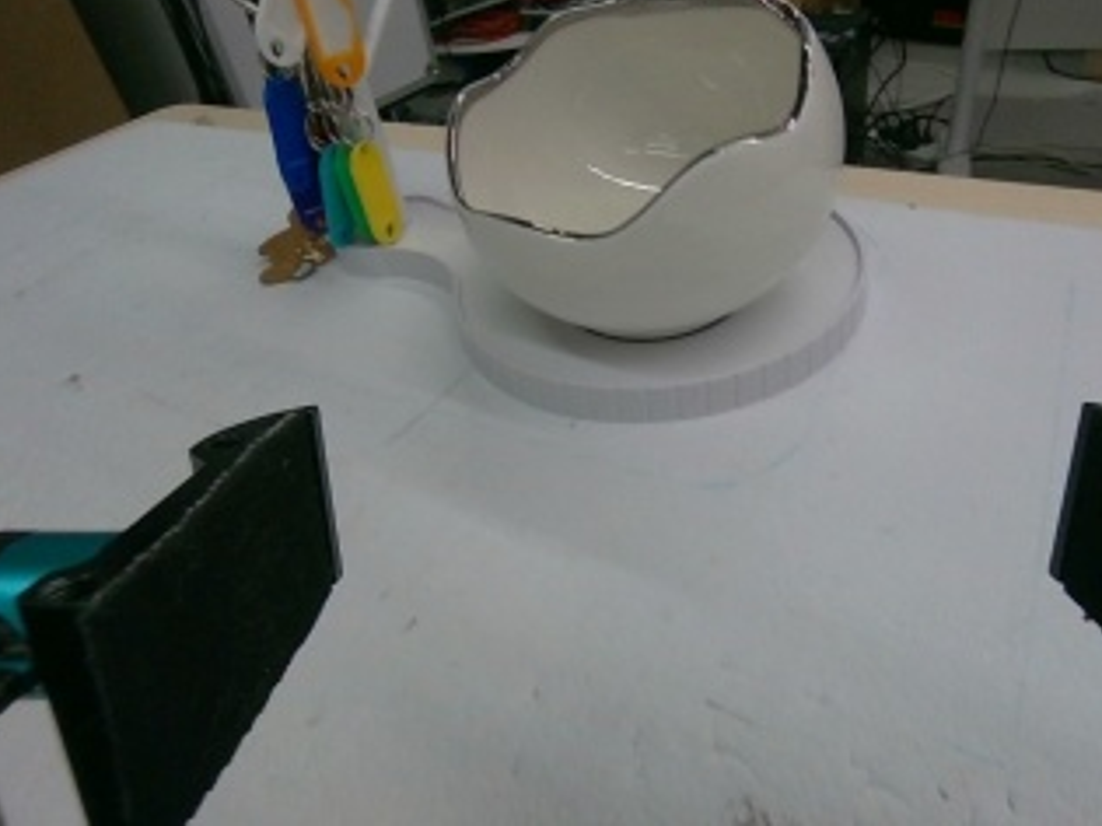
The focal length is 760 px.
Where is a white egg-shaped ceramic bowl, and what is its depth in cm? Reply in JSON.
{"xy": [645, 145], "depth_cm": 30.6}
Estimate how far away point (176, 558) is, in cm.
6.2
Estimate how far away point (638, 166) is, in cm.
30.9
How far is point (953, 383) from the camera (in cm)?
25.9
